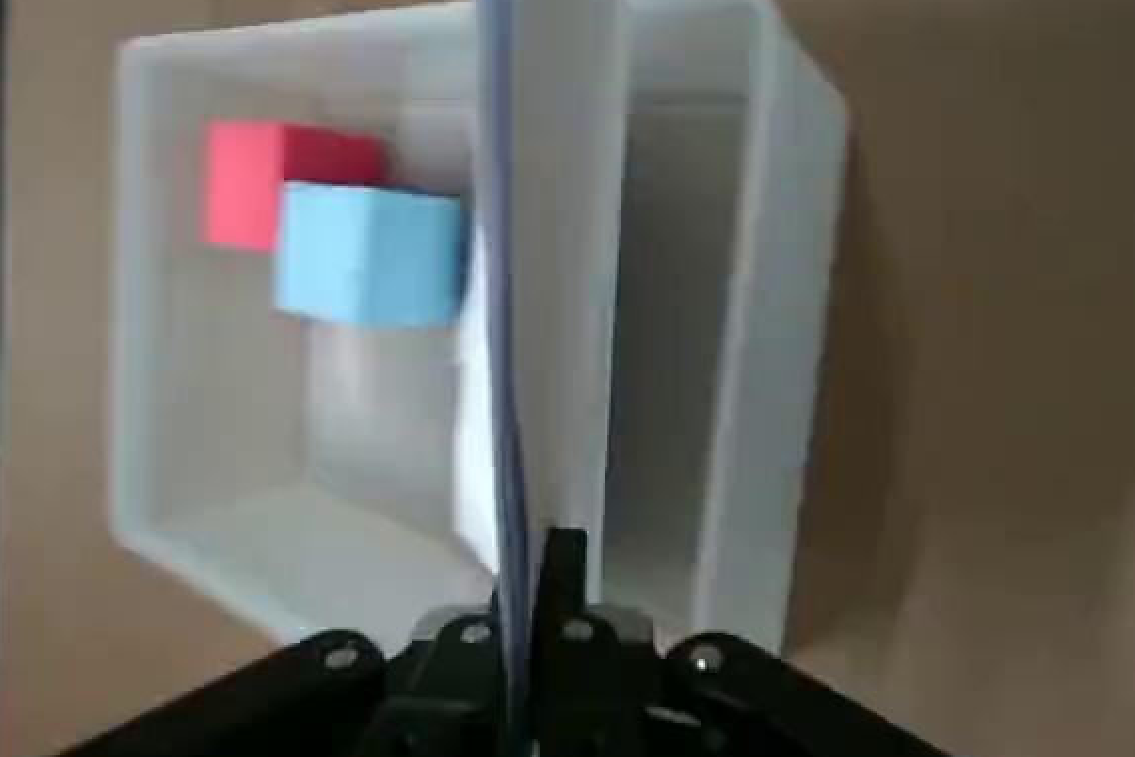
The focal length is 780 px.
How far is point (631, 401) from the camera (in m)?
0.332
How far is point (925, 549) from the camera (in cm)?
27.0
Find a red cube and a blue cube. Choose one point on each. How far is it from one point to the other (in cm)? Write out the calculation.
Red cube: pixel (253, 157), depth ≈ 37.4 cm
Blue cube: pixel (369, 257), depth ≈ 33.4 cm
Offset in the image plane ≈ 8.5 cm
Depth offset = 37.4 − 33.4 = 4.0 cm
Straight-line distance = √(offset in the image plane² + depth offset²) = √(8.5² + 4.0²) = 9.4 cm
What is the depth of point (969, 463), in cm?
26.1
